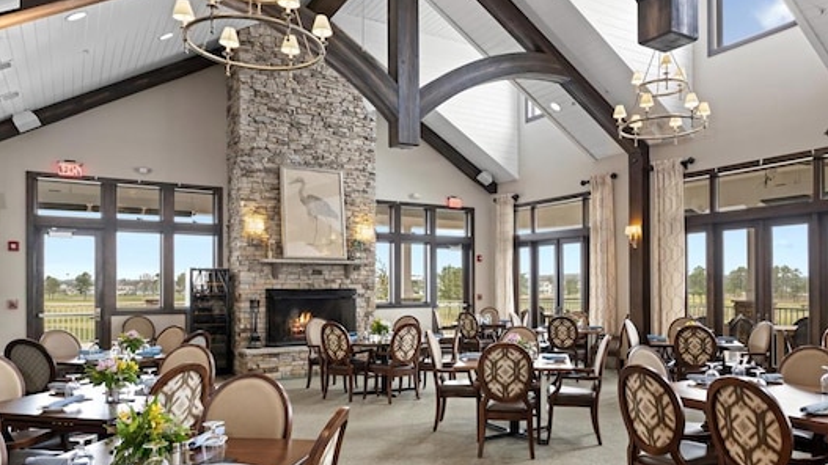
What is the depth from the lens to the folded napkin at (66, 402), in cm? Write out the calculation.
Edge pixels: (44, 410), (85, 395)
Actual size across the view ≈ 27.9 cm
Size in the image = √((85 - 44)² + (410 - 395)²) = 44 px
Focal length ≈ 640 px
Distance from the camera = focal length × actual size / size in the image = 640 × 27.9 / 44 = 405.8 cm
